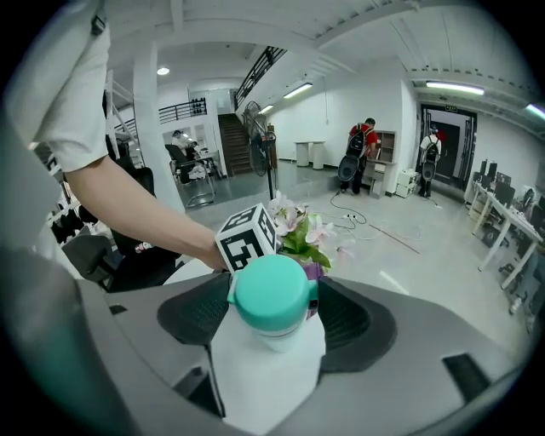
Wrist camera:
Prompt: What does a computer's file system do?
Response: It organises how data is stored, named and retrieved on a storage device.

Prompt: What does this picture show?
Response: A wide-angle view from a gripper shows its jaws around a teal-topped container, with a person's arm reaching to a black-and-white patterned cube beside some flowers in a large, bright indoor workspace.

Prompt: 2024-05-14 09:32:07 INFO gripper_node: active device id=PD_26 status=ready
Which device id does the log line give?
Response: The device id in the log line is PD_26.

Prompt: what is distance of pixel column 326, row 140 to the camera
I need it in feet.
Response: 10.6

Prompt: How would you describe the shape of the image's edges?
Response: Dark, rounded fisheye corners

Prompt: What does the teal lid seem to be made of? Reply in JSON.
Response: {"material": "plastic"}

